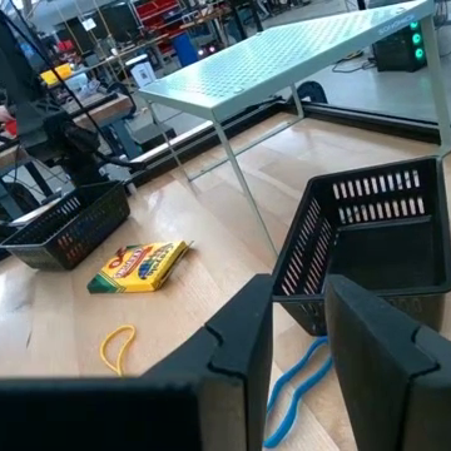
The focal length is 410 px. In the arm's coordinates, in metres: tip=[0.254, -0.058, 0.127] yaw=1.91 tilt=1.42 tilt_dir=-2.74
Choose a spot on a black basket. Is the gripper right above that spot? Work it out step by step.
Black basket: pixel (368, 236)
Where the gripper would land: below the image
Error right in the image ~ 0.033 m
Error up in the image ~ 0.220 m
Image right, in the arm's axes = (cos(yaw), sin(yaw)) = (cos(1.91), sin(1.91)) = (-0.333, 0.943)
Image up, in the arm's axes = (-sin(yaw), cos(yaw)) = (-0.943, -0.333)
Move = error right * image right + error up * image up = 0.033 * (-0.333, 0.943) + 0.220 * (-0.943, -0.333) = (-0.218, -0.042) m
Target = tip + move = (0.254, -0.058) + (-0.218, -0.042) = (0.036, -0.100) m
Distance to move = sqrt((-0.218)**2 + (-0.042)**2) = 0.222 m
Lined up (within 0.02 m)? 0.222 >= 0.02, so no
